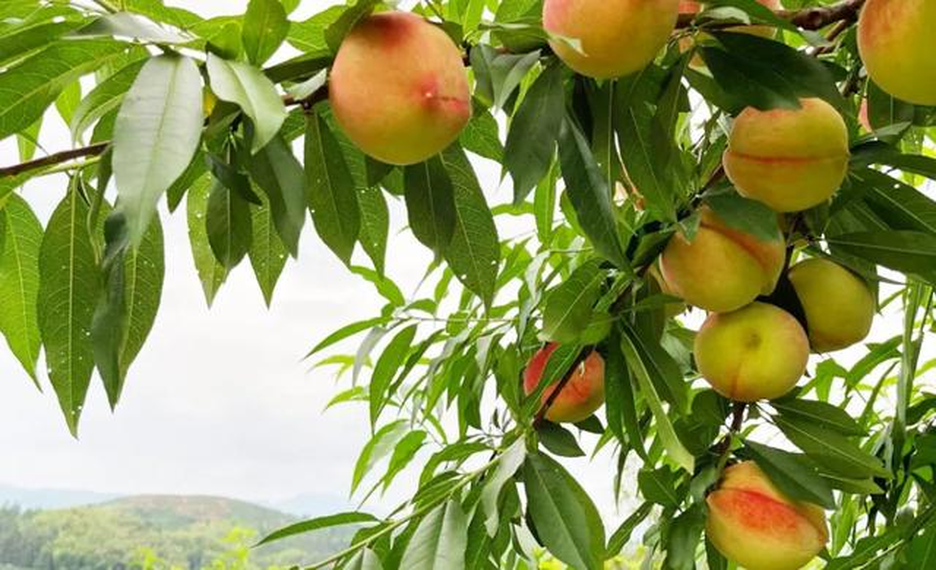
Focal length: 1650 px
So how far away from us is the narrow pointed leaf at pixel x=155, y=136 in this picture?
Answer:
27.3 inches
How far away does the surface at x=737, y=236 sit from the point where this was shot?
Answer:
40.1 inches
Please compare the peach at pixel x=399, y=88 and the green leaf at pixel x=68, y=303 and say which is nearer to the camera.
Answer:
the peach
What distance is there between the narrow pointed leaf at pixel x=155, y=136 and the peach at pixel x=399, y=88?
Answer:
5.8 inches
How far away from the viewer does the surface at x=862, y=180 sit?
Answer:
42.5 inches
